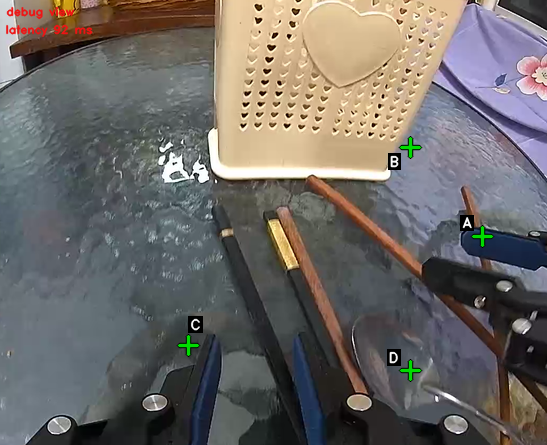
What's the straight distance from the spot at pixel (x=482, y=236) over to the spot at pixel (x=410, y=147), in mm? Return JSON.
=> {"result_mm": 150}
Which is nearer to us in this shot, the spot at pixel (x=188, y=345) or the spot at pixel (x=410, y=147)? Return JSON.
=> {"result": "spot at pixel (x=188, y=345)"}
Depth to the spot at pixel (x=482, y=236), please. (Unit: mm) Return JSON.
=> {"result_mm": 162}
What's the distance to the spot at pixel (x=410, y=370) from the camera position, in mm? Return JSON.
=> {"result_mm": 135}
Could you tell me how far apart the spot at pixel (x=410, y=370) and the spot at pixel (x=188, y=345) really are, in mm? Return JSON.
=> {"result_mm": 105}
